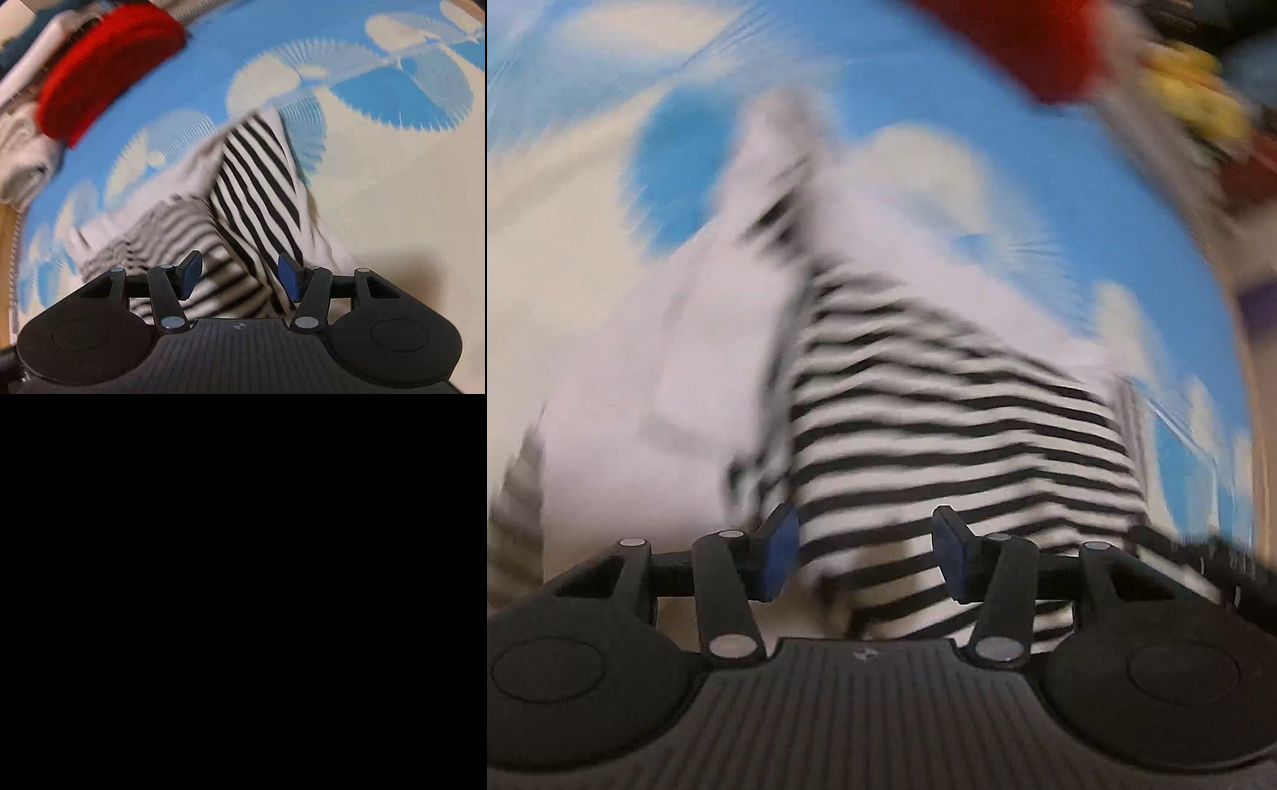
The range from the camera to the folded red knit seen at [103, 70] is 0.496m.
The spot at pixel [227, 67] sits 0.407m from the camera.
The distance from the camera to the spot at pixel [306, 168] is 0.248m.
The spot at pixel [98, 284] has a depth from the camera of 0.074m.
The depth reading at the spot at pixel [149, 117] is 0.457m.
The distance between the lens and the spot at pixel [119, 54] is 0.477m.
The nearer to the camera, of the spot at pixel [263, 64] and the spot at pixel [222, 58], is the spot at pixel [263, 64].
